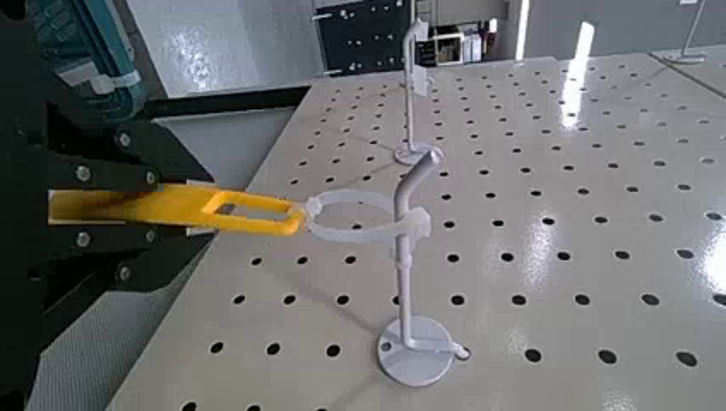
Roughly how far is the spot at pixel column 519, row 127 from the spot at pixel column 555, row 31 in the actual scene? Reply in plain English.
Approximately 143.7 inches.
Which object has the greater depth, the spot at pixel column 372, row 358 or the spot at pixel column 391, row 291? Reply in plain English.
That's the spot at pixel column 391, row 291.
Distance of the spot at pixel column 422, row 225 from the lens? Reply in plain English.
It's 4.3 inches away.
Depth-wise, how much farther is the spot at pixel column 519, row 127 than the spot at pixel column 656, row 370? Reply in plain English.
6.7 inches behind.
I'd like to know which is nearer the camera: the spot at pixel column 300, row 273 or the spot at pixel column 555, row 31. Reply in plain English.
The closer one is the spot at pixel column 300, row 273.
